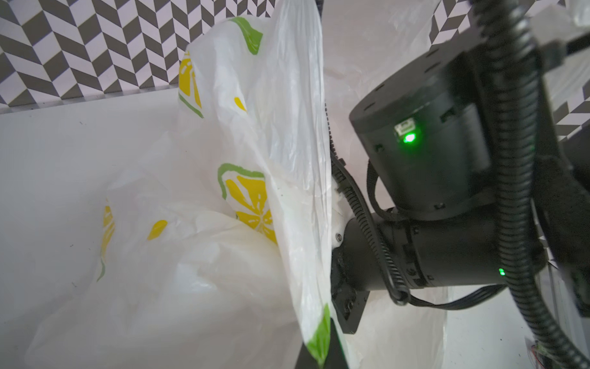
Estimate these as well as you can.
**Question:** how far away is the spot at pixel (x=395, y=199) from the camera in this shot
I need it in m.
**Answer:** Somewhere near 0.114 m.

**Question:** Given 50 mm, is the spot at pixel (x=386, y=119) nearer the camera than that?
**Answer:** No

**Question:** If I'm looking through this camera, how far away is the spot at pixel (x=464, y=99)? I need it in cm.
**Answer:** 7.7 cm from the camera.

